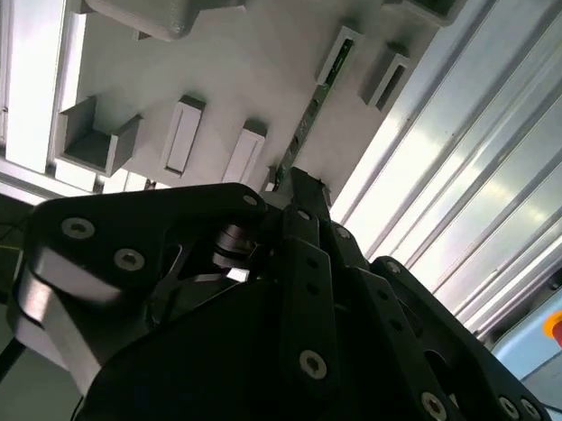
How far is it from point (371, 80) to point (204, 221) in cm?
18.1

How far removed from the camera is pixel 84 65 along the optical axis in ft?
0.786

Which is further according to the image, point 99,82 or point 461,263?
point 461,263

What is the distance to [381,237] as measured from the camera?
317 millimetres

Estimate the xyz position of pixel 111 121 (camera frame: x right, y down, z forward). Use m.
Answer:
(-0.125, -0.066, 0.260)

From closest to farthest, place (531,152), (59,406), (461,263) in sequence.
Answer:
(531,152) → (461,263) → (59,406)

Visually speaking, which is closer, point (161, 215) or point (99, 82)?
point (161, 215)

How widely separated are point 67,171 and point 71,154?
0.212 feet

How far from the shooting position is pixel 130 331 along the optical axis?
2.81 inches

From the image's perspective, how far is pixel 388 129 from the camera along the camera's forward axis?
26.4cm

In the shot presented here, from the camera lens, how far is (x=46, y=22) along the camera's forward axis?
23.2 centimetres

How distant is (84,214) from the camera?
78 millimetres

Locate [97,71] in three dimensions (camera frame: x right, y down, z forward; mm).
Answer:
(-125, -95, 241)

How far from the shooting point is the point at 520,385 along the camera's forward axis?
9.1cm

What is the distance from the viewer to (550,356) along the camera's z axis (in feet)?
1.119

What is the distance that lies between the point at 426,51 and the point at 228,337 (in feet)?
0.773

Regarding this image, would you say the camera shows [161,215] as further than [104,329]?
Yes

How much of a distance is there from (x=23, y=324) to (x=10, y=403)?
1851 mm

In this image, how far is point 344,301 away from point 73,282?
6.8 centimetres

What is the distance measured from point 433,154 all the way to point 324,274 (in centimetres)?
21.7

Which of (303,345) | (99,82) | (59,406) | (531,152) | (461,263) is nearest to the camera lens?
(303,345)

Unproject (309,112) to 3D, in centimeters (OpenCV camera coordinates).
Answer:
(2.0, -6.8, 24.6)

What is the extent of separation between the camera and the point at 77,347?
0.067 metres
